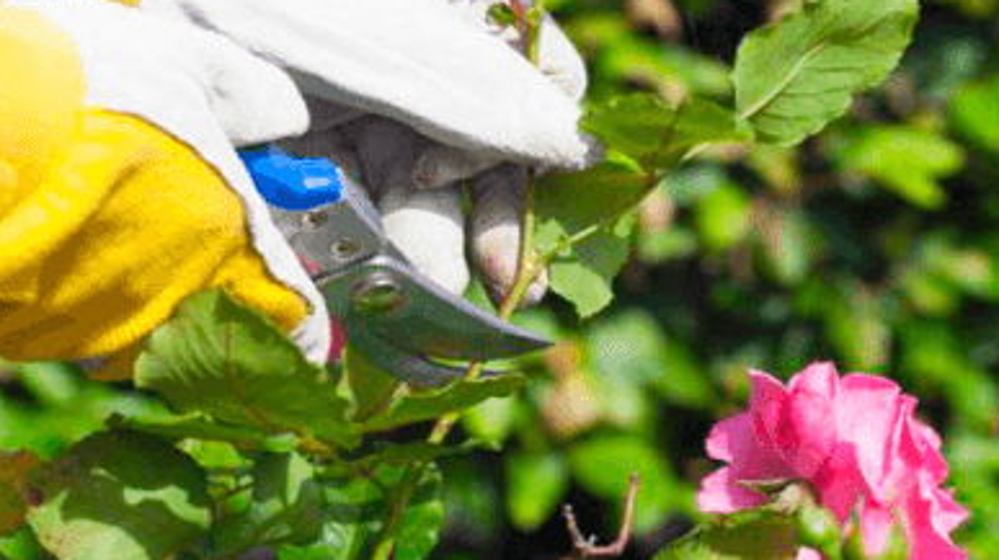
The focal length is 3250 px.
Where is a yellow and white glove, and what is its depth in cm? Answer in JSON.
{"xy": [323, 32], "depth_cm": 105.4}
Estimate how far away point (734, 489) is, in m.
1.04
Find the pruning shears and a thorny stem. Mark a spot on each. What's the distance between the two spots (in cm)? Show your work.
Pruning shears: at (375, 277), depth ≈ 102.9 cm
Thorny stem: at (530, 50), depth ≈ 107.6 cm
Offset across the image ≈ 9.1 cm
Depth offset = 107.6 - 102.9 = 4.7 cm
Total distance = sqrt(offset across the image^2 + depth offset^2) = sqrt(9.1^2 + 4.7^2) = 10.2 cm
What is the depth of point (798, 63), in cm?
104.5
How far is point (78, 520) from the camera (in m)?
0.98
